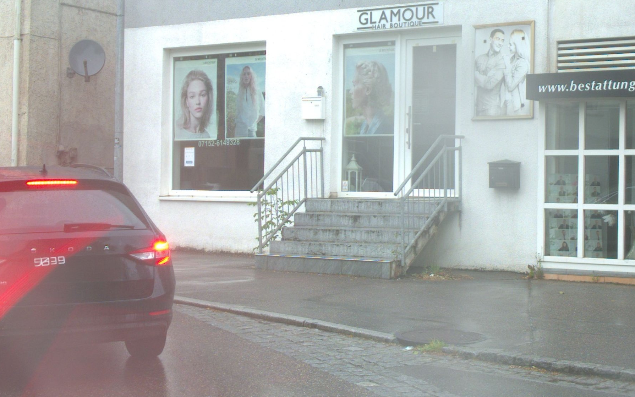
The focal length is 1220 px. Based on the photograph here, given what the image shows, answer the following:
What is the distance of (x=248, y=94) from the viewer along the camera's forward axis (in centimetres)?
1899

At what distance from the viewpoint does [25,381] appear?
8.20 metres

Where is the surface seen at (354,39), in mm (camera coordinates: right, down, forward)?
(534, -2298, 17686)

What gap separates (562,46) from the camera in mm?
15679

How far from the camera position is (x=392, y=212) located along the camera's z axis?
16401 mm

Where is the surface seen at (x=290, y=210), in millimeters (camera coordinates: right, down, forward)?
(-408, 174, 18156)

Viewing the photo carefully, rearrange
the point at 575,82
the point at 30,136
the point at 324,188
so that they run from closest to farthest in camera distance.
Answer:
the point at 575,82 < the point at 324,188 < the point at 30,136

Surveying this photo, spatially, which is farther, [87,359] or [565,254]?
[565,254]

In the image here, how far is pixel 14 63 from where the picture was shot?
874 inches

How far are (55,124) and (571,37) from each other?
10.4m

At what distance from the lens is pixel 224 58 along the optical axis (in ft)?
62.8

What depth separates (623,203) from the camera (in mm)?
17447

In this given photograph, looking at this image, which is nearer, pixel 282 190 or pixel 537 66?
pixel 537 66

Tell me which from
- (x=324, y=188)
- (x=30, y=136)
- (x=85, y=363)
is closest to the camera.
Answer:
(x=85, y=363)

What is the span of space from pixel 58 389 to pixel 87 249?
37.4 inches

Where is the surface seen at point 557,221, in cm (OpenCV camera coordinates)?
(303, 29, 1537)

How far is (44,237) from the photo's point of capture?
26.8 ft

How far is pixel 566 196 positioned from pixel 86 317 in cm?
868

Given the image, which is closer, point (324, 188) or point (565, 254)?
point (565, 254)

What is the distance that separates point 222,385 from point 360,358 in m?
1.72

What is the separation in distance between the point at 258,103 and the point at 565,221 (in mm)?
5598

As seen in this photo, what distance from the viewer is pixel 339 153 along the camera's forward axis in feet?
57.9

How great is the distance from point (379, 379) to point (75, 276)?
2.33 meters
